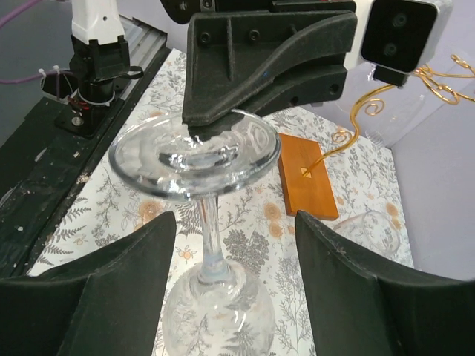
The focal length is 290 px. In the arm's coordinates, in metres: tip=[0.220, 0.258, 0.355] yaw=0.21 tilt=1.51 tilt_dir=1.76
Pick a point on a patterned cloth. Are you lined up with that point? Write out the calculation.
Patterned cloth: pixel (257, 231)
Spot straight below the gripper: (235, 218)
Offset right in the picture ≈ 0.180 m
Offset up in the picture ≈ 0.179 m (measured parallel to the ground, though from here the point appears below the landing spot)
Picture right, in the arm's axes = (cos(yaw), sin(yaw)) = (cos(0.21), sin(0.21)) = (0.978, 0.208)
Picture up, in the arm's axes = (-sin(yaw), cos(yaw)) = (-0.208, 0.978)
Move = offset right · picture right + offset up · picture up = 0.180 · (0.978, 0.208) + 0.179 · (-0.208, 0.978) = (0.139, 0.213) m
Target = tip + move = (0.220, 0.258) + (0.139, 0.213) = (0.359, 0.471) m
Distance to move = √(0.139² + 0.213²) = 0.254 m
Lined up (within 0.02 m)? 0.254 ≥ 0.02, so no
